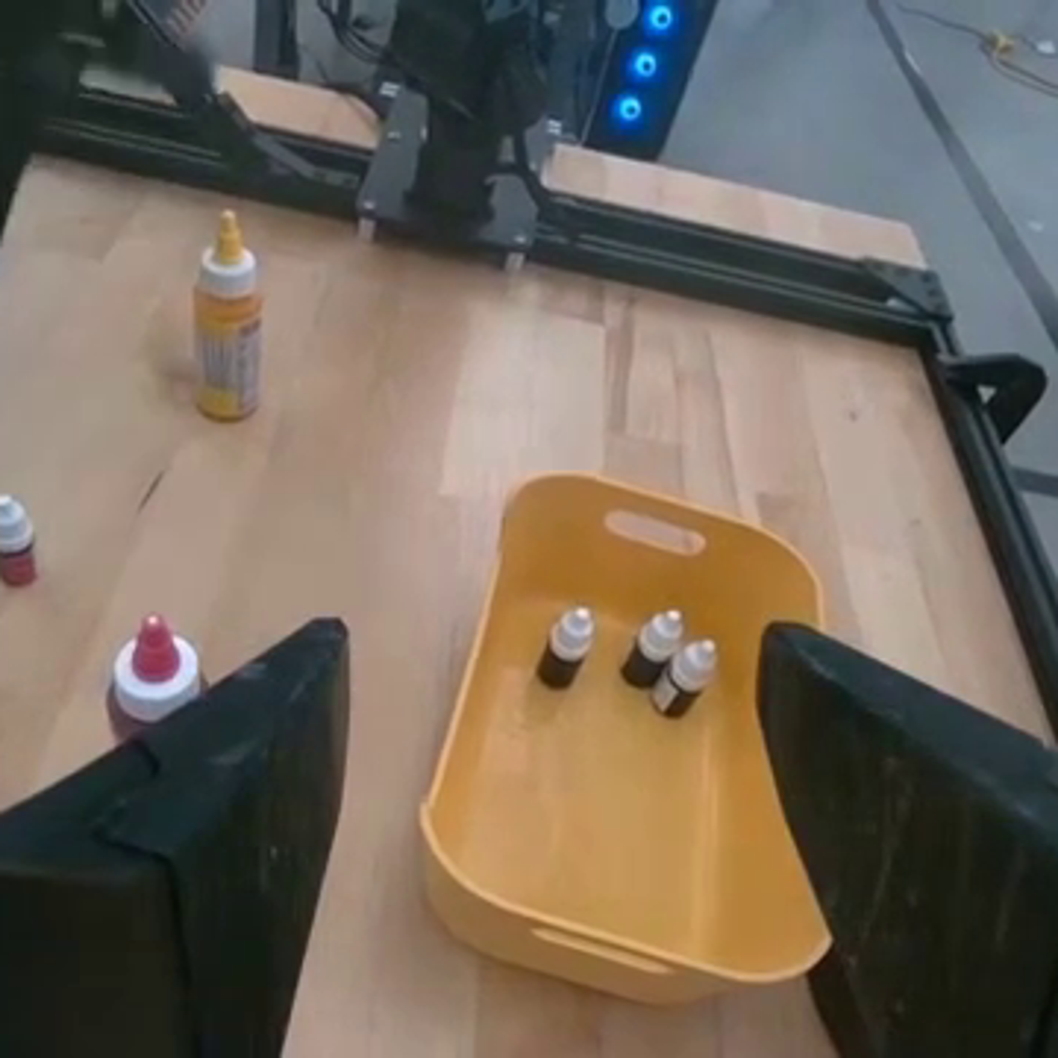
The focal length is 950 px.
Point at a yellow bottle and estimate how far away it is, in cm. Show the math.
Pixel: (230, 268)
Opposite edges: (227, 213), (227, 418)
Size in pixels = 418 - 213 = 205 px
Physical size ≈ 11.0 cm
Distance = focal length × physical size / size in pixels = 950 × 11.0 / 205 = 51.0 cm
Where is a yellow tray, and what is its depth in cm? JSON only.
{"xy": [615, 868], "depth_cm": 39.6}
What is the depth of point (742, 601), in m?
0.46
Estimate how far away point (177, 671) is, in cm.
31.3
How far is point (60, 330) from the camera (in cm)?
55.6
